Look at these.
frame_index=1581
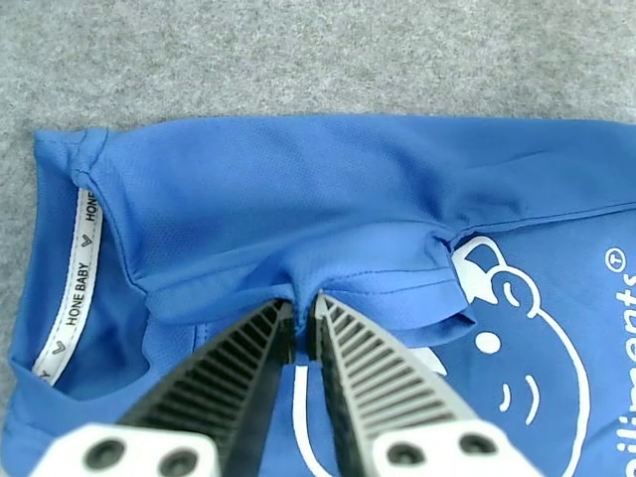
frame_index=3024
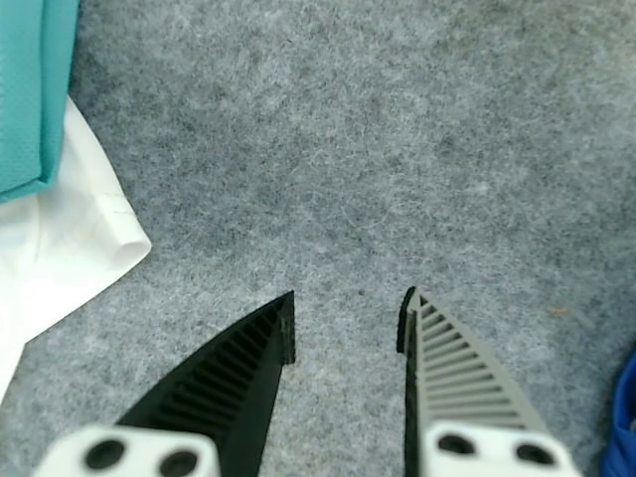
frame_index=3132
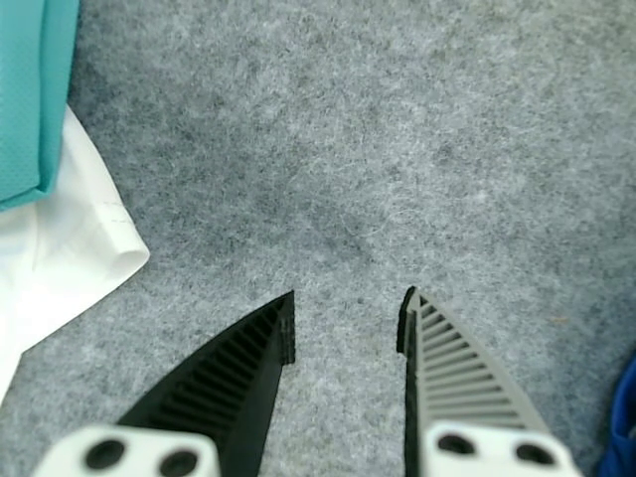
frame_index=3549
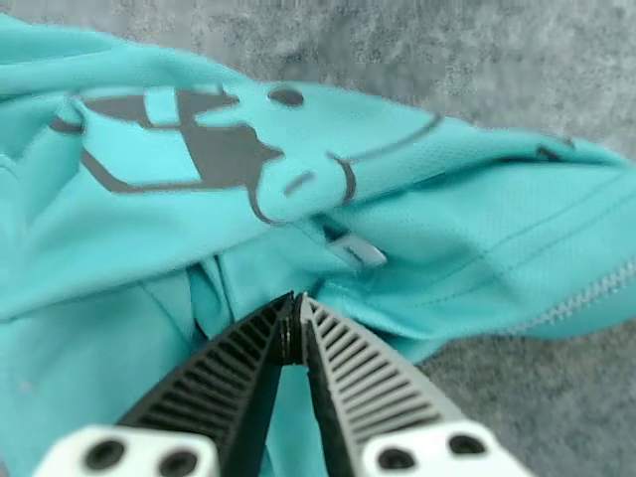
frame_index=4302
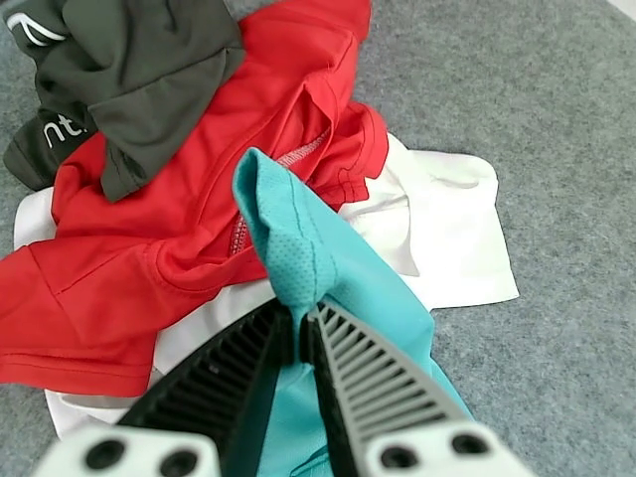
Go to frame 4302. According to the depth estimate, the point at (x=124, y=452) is 72 mm from the camera.
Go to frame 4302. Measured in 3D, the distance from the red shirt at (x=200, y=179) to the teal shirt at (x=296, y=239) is 124 mm.
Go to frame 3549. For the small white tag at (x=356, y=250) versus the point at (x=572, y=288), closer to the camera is the point at (x=572, y=288).
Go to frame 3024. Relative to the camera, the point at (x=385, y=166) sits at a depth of 132 mm.
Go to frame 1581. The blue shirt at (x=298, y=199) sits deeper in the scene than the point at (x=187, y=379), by 90 mm.
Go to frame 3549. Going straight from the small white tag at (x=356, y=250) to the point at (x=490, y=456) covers 74 mm.
